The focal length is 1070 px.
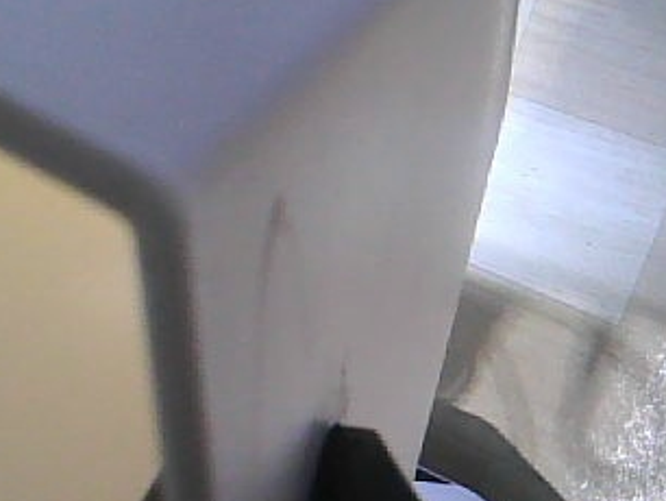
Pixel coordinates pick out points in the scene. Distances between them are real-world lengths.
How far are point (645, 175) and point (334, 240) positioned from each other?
715 millimetres

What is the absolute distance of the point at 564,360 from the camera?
2.674ft

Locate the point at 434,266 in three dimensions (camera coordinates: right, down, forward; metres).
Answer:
(0.021, 0.003, 0.221)

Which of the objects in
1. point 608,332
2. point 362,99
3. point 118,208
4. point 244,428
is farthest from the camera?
point 608,332

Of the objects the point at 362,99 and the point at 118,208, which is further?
the point at 362,99

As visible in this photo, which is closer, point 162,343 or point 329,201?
point 162,343

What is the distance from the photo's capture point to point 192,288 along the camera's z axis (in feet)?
0.241

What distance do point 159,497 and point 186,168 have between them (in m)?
0.037

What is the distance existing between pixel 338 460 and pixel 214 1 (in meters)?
0.047

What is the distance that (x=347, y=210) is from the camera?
0.123 meters

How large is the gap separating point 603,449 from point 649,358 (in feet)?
0.246

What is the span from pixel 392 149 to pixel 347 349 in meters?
0.027

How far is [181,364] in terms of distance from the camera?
3.07 inches

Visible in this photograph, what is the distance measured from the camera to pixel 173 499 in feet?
0.280

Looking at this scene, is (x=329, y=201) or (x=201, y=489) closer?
(x=201, y=489)

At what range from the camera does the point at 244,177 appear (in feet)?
0.266

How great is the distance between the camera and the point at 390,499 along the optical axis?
99 millimetres

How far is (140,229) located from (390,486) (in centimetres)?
4.3

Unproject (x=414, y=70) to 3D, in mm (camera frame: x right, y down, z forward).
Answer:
(11, -23, 141)

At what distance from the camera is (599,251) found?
81.0 centimetres

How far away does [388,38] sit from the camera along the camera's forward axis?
120mm

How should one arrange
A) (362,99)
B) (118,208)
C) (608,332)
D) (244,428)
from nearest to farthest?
(118,208)
(244,428)
(362,99)
(608,332)

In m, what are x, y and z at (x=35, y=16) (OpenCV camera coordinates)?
(-0.025, -0.020, 0.089)
